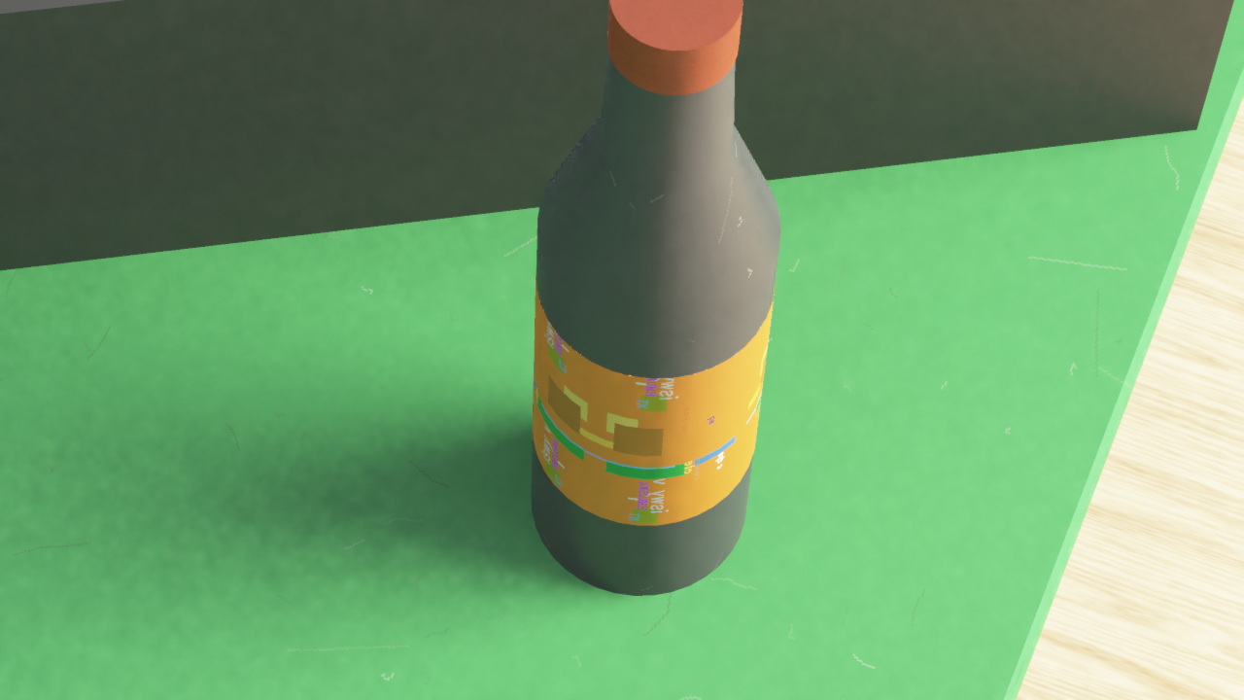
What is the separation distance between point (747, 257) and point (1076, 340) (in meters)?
0.195

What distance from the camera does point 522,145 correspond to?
104.1 cm

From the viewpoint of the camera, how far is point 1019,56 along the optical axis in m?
1.044

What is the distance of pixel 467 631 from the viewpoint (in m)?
0.997

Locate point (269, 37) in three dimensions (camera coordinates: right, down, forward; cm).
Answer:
(-9.4, -8.3, 97.9)

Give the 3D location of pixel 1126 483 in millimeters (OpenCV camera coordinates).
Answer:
(248, 66, 1806)

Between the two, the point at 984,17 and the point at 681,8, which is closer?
the point at 681,8

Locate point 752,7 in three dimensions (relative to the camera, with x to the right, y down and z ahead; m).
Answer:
(0.036, -0.094, 1.003)

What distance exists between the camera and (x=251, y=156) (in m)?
1.024

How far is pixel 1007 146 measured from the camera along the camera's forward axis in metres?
1.083

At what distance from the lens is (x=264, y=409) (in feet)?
3.383

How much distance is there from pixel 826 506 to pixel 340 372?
142 millimetres

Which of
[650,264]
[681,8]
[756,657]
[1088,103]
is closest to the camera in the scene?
[681,8]

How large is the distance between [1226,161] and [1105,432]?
89.9 cm

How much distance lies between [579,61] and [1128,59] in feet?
0.534

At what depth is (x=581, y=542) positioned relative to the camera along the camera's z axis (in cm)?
98.8

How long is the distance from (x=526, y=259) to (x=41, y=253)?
139 millimetres

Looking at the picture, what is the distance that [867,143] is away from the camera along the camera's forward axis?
1069 mm

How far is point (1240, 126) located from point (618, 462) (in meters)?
1.040

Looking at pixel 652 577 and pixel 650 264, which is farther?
pixel 652 577

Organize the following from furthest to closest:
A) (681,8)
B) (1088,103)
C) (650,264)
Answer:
(1088,103) → (650,264) → (681,8)

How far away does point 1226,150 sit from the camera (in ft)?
6.276

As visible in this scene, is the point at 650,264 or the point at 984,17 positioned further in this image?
the point at 984,17
